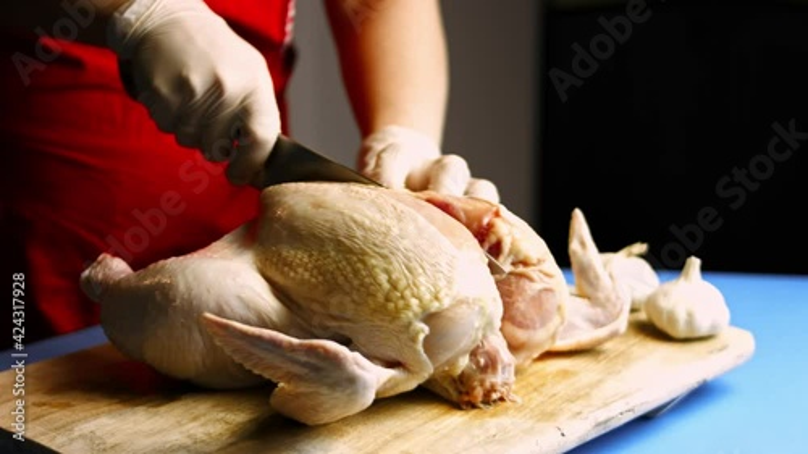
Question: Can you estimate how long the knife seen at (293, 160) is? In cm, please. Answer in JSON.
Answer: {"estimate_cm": 28.3}

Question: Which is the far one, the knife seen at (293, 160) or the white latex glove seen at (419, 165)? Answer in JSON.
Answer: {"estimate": "white latex glove"}

